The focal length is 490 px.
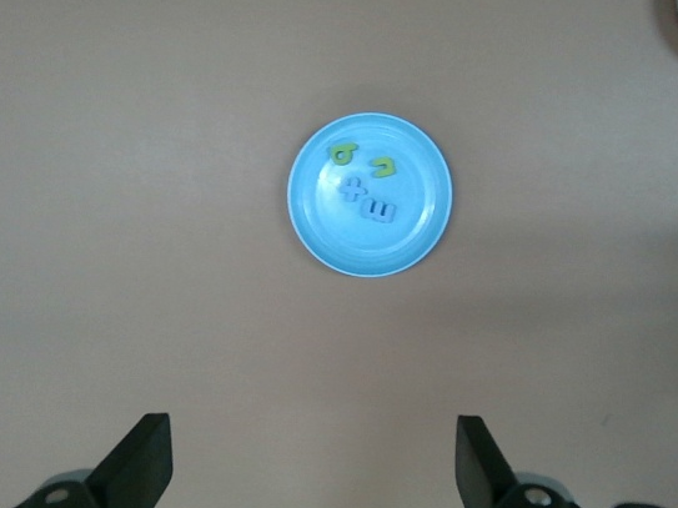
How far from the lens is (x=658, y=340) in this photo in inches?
24.58

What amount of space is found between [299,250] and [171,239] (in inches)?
6.59

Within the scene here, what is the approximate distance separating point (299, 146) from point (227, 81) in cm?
11.8

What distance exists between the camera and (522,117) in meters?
0.594

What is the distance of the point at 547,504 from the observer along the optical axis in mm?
100

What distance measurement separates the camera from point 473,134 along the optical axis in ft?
1.967

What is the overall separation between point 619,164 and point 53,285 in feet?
2.466

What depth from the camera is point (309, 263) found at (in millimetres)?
630

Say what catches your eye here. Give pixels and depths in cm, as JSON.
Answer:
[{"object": "blue plate", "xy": [370, 129], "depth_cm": 59.0}]

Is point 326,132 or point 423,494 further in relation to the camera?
point 423,494

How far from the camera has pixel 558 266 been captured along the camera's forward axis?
61.7cm

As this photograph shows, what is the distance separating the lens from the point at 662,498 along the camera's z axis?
2.143 ft

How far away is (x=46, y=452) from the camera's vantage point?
26.83 inches

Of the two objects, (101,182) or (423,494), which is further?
(423,494)

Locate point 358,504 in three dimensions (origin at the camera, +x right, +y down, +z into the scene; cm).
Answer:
(2.8, 35.3, 67.3)

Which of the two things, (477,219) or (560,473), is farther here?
(560,473)

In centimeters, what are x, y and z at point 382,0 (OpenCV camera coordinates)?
(5.3, -30.5, 58.2)

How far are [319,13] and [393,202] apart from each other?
247 millimetres
